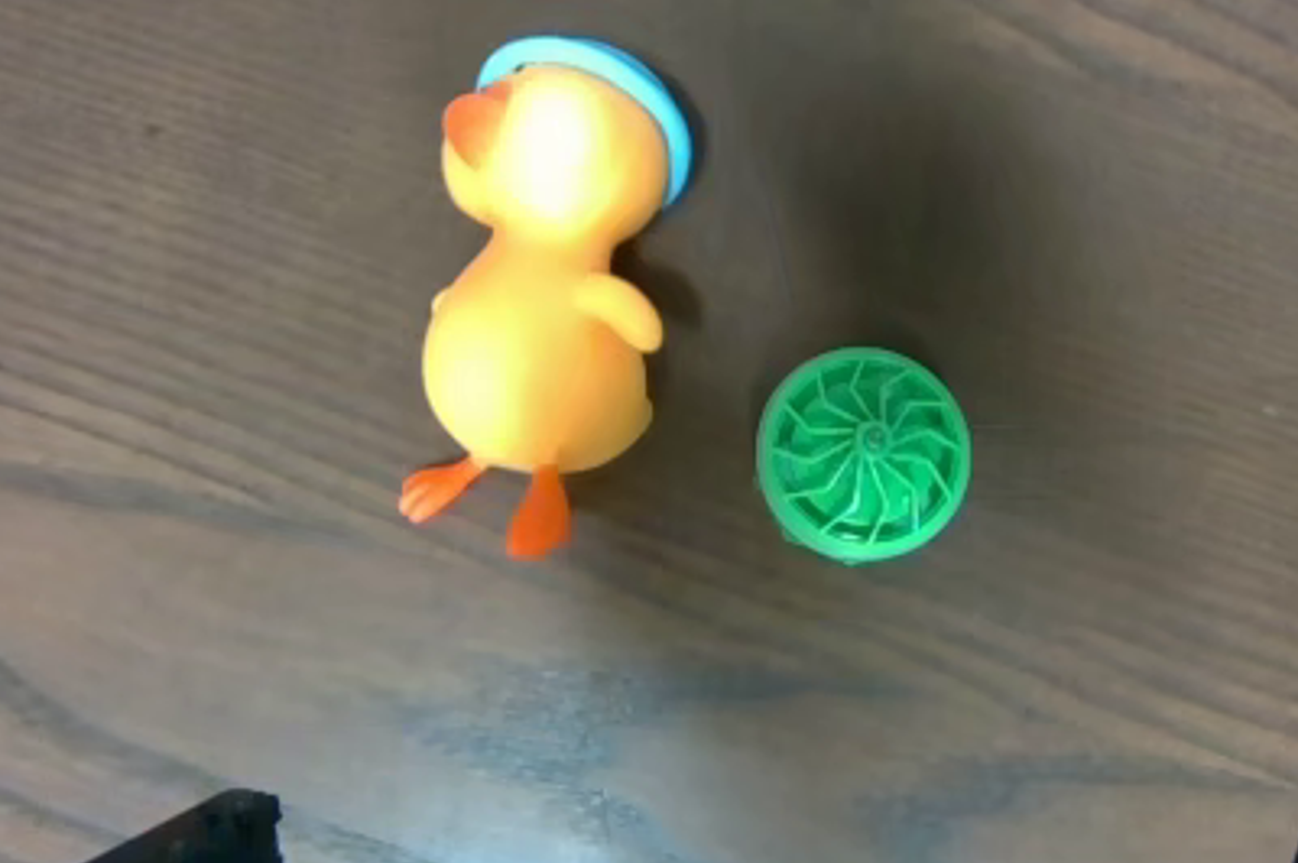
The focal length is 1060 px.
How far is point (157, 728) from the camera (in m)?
0.252
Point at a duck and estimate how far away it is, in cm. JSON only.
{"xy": [566, 147], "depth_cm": 23.6}
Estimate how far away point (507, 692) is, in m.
0.261
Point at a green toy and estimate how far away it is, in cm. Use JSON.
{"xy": [864, 426], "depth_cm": 24.9}
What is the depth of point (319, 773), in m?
0.253
